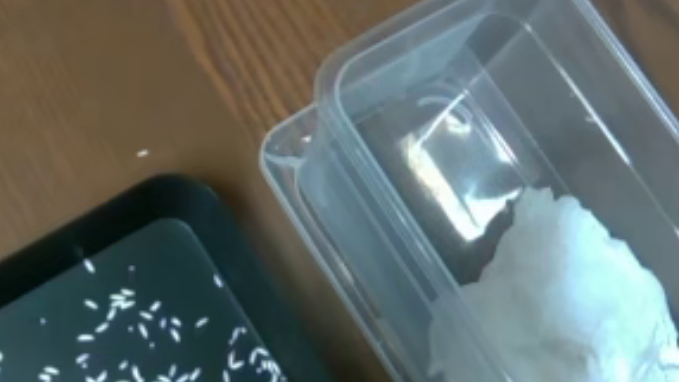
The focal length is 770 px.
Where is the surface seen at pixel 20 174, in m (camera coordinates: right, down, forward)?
(-0.160, -0.009, 0.371)

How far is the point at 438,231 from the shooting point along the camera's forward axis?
0.42 metres

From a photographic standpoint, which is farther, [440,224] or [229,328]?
[440,224]

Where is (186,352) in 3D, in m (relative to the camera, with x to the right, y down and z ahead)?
(-0.075, 0.079, 0.366)

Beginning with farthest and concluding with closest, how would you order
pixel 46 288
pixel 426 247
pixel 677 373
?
pixel 677 373 > pixel 46 288 > pixel 426 247

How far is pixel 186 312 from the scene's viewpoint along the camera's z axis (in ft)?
1.22

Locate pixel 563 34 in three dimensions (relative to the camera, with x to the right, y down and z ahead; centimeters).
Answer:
(10.3, -7.2, 38.4)

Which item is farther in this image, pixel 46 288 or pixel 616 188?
pixel 616 188

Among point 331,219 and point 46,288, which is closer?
point 46,288

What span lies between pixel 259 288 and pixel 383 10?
18.4 cm

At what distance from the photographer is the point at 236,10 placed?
0.43 m

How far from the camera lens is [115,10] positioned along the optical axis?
1.358ft

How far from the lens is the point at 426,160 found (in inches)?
16.83

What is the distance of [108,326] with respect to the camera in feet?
1.18

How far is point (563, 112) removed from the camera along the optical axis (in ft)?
1.32

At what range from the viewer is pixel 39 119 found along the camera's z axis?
38.3 centimetres

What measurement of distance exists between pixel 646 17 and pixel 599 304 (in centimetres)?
21.1

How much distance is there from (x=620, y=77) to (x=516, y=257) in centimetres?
9.7

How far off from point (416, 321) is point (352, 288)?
1.44 inches

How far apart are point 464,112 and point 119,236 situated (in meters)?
0.20

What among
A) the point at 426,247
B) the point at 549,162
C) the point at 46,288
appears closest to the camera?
the point at 426,247

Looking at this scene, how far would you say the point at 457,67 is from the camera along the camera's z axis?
42.9cm

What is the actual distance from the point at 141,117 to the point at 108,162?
0.101 ft
